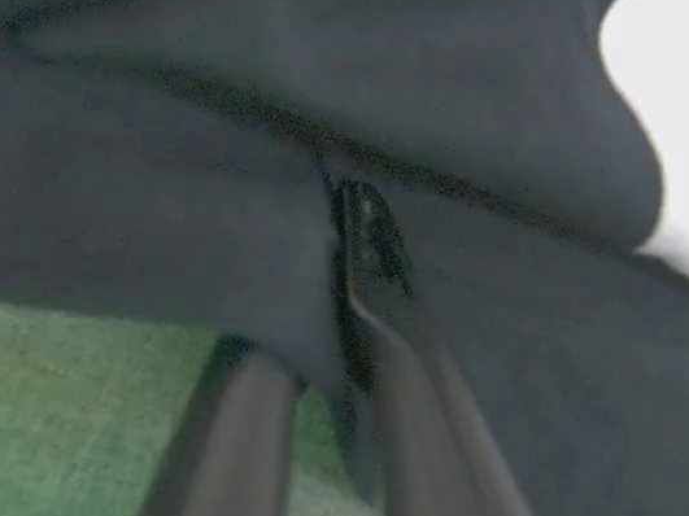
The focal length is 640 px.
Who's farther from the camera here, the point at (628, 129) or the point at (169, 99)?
The point at (628, 129)

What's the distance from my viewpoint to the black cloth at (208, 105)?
Roughly 0.098 metres

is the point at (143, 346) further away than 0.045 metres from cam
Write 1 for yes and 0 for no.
1

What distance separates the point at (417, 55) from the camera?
Roughly 0.103 metres

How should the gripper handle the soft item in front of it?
Pinch a fold of it firmly and lift slowly so it doesn't slip or snag.

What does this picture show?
A blurry close-up of gripper fingers at a piece of dark grey fabric, with a green surface below and something white at the upper right.

